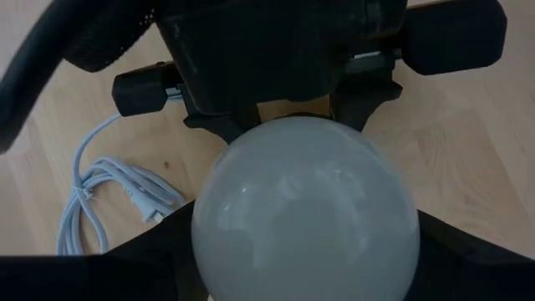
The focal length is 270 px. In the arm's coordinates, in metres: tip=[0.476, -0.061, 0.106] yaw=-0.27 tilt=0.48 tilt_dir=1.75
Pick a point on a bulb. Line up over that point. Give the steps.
Bulb: pixel (305, 234)
Spot straight below the gripper: (294, 200)
Gap right in the picture: about 0.009 m
Gap up in the picture: about -0.004 m
Picture right, in the arm's axes = (cos(yaw), sin(yaw)) = (cos(-0.27), sin(-0.27)) = (0.964, -0.267)
Picture up, in the arm's axes = (-sin(yaw), cos(yaw)) = (0.267, 0.964)
Move = gap right * picture right + gap up * picture up = 0.009 * (0.964, -0.267) + (-0.004) * (0.267, 0.964) = (0.008, -0.006) m
Target = tip + move = (0.476, -0.061) + (0.008, -0.006) = (0.484, -0.067) m
Length of the move = sqrt(0.008^2 + (-0.006)^2) = 0.010 m
Lined up before the move (within 0.02 m)? 0.010 < 0.02, so yes
